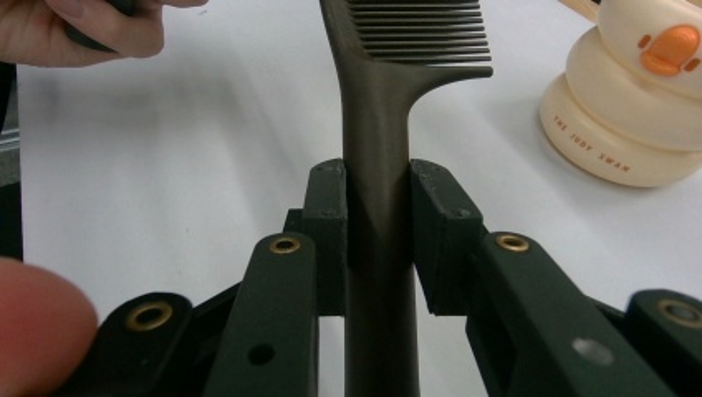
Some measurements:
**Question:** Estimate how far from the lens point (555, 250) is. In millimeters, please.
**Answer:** 195 millimeters

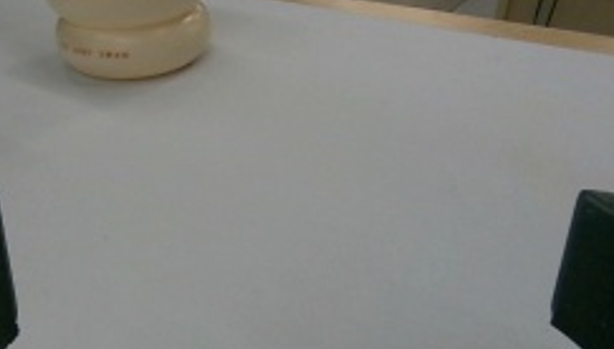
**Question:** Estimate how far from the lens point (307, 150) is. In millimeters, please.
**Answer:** 277 millimeters

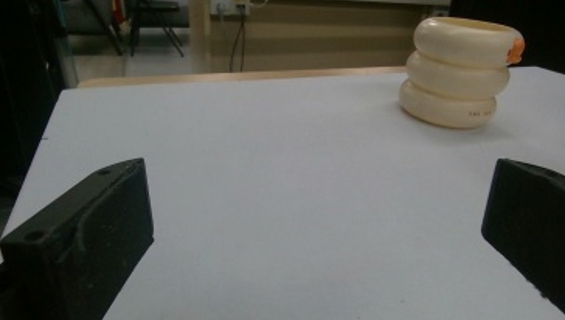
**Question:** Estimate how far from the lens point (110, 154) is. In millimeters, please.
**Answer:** 264 millimeters

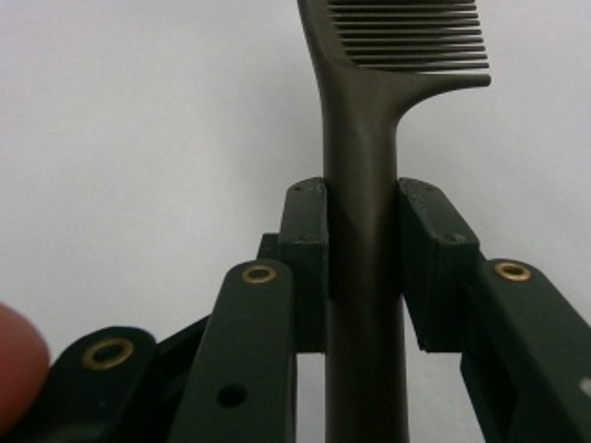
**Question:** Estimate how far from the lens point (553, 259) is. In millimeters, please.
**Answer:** 158 millimeters

